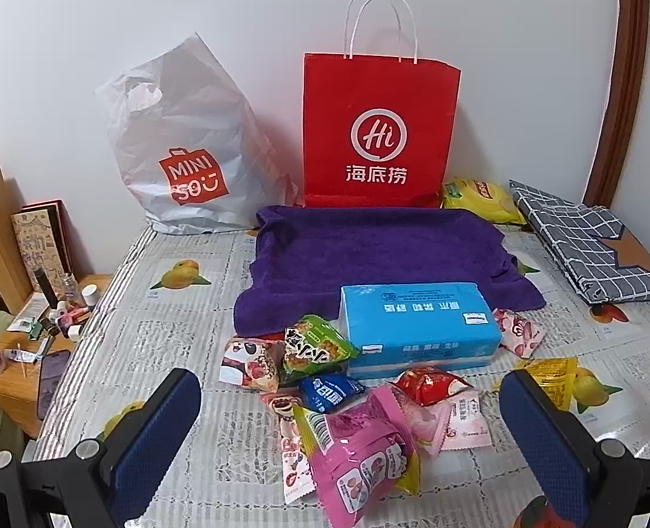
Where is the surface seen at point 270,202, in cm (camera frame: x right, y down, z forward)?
(-8.6, -9.6, 55.3)

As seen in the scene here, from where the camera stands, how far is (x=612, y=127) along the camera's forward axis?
1.850 feet

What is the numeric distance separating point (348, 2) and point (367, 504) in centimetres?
66.7

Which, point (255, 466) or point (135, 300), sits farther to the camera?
point (135, 300)

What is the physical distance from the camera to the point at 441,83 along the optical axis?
448 millimetres

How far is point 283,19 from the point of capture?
0.50m

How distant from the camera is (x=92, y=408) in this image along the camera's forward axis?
0.950 feet

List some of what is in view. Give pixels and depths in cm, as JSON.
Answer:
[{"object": "blue tissue pack", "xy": [418, 335], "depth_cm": 31.6}, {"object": "red paper bag", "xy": [380, 128], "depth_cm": 49.8}, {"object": "purple towel", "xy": [386, 250], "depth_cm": 52.2}]

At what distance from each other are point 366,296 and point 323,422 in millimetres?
145

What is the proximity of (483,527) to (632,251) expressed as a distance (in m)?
0.59

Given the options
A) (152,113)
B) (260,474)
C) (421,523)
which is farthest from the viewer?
(152,113)

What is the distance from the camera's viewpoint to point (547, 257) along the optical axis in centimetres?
52.5

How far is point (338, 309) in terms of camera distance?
39.5 cm

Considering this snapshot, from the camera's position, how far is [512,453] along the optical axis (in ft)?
0.84

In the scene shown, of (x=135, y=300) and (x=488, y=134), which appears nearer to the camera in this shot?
(x=135, y=300)

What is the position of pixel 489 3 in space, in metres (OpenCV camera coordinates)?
(0.289, -0.482, 0.474)

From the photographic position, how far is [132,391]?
31.6 cm

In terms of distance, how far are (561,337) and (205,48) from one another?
611 millimetres
